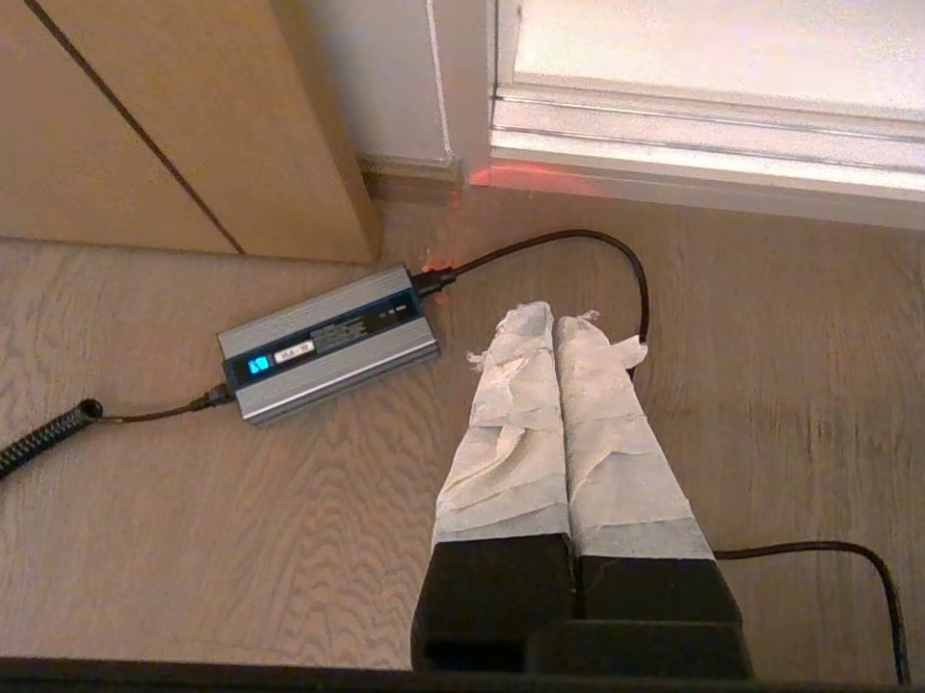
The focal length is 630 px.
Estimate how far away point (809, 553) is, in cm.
68.9
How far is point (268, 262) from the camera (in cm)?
79.4
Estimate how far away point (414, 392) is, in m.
0.749
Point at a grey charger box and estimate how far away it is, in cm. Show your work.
Position in the image: (352, 335)
Opposite edges: (229, 383), (420, 308)
Size in pixels = sqrt((420 - 229)^2 + (383 - 308)^2) = 205 px
Physical size ≈ 22.5 cm
Distance = focal length * physical size / size in pixels = 630 * 22.5 / 205 = 69.1 cm
